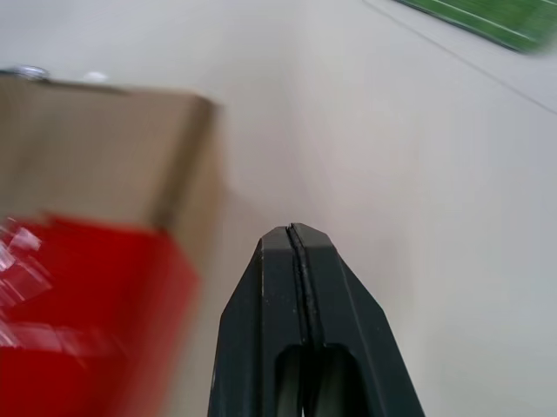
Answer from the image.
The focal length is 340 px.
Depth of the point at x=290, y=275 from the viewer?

0.067 m or so.

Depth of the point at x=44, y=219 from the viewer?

0.095 m or so.

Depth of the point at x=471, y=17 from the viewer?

0.240 m or so.

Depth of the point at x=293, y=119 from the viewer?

0.195 m or so.

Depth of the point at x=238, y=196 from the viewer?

0.168 m or so.

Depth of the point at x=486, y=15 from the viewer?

0.241 m or so.

